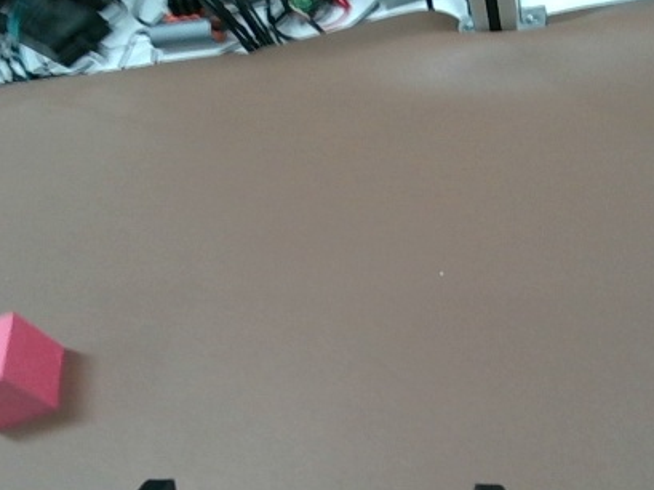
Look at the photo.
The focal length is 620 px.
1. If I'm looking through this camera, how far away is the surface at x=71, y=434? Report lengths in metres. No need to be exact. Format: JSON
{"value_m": 0.47}
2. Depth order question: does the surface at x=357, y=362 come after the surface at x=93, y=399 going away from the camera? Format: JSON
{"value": false}
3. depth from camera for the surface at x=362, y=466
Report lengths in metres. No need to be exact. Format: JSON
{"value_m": 0.37}
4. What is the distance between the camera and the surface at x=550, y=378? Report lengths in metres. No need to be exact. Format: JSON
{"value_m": 0.36}
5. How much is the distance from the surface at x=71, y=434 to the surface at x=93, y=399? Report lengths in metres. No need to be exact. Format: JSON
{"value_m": 0.03}
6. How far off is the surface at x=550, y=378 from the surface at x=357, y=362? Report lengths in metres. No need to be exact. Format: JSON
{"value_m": 0.13}
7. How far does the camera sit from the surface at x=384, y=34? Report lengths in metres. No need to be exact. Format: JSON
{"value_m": 0.63}
